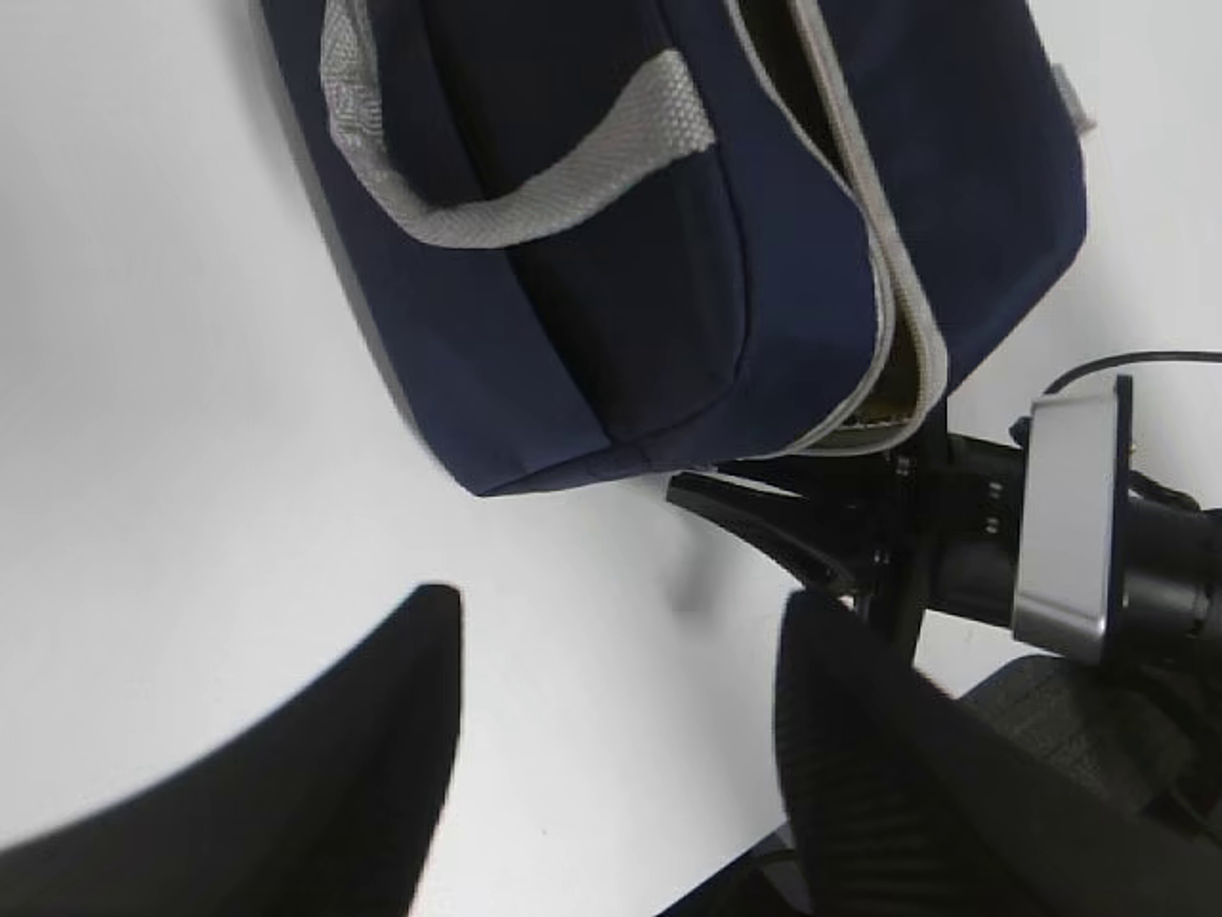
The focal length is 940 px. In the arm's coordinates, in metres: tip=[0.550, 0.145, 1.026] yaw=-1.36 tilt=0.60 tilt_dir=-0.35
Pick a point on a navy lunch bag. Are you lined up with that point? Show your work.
Navy lunch bag: at (655, 234)
Going straight down, the gripper lands at: (388, 589)
Gap right in the picture ≈ 0.030 m
Gap up in the picture ≈ 0.083 m
Picture right, in the arm's axes = (cos(yaw), sin(yaw)) = (cos(-1.36), sin(-1.36)) = (0.209, -0.978)
Picture up, in the arm's axes = (-sin(yaw), cos(yaw)) = (0.978, 0.209)
Move = gap right * picture right + gap up * picture up = 0.030 * (0.209, -0.978) + 0.083 * (0.978, 0.209) = (0.087, -0.012) m
New position = tip + move = (0.550, 0.145) + (0.087, -0.012) = (0.637, 0.133) m
Length of the move = sqrt(0.087^2 + (-0.012)^2) = 0.088 m
Lined up (within 0.02 m)? 0.088 >= 0.02, so no
